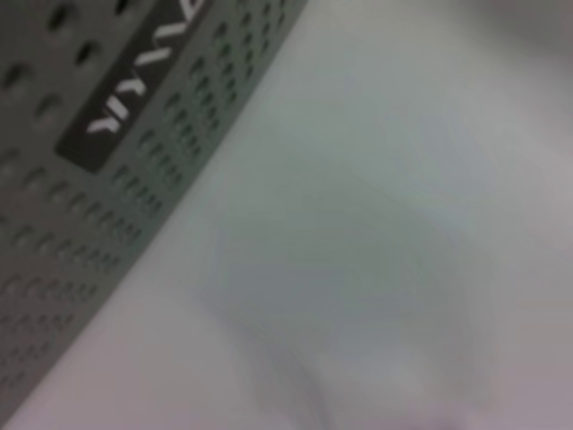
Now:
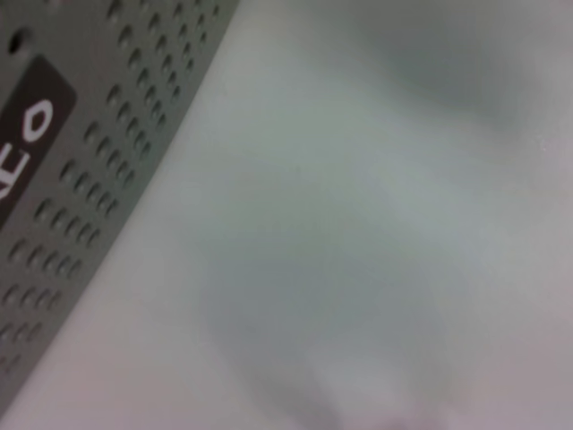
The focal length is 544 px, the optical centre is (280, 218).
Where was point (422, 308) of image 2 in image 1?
[511, 239]
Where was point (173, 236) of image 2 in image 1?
[271, 149]
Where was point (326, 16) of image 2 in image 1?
out of view
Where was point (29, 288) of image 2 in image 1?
[166, 153]
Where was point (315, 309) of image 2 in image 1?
[405, 231]
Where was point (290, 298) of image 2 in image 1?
[380, 218]
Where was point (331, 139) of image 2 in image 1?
[432, 66]
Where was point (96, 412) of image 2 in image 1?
[189, 306]
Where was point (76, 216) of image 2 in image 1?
[211, 92]
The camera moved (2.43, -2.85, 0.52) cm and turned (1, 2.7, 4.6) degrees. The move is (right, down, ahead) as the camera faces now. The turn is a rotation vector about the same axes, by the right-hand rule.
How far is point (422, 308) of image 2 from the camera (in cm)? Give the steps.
Match in image 1: (511, 239)
Lens distortion: small
Without the rotation = (511, 239) rotated by (-1, -2.7, -4.6) degrees = (483, 231)
Shift in y = 231 - 308 = -77 px
Pixels from centre = 231 - 218 = 13 px
Depth = (focal length * move down - pixels from centre * move ahead) / shift = (544 * (-2.85) - 13 * 0.52) / (-77) = (-1550.4 - 6.76) / (-77) = -1557.16 / (-77) = 20.2 cm
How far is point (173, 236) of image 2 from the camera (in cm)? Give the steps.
Match in image 1: (271, 149)
Lens distortion: small
Without the rotation = (271, 149) rotated by (-1, -2.7, -4.6) degrees = (240, 160)
Shift in y = 160 - 236 = -76 px
Pixels from centre = 160 - 218 = -58 px
Depth = (focal length * move down - pixels from centre * move ahead) / shift = (544 * (-2.85) - (-58) * 0.52) / (-76) = (-1550.4 - (-30.16)) / (-76) = -1520.24 / (-76) = 20.0 cm
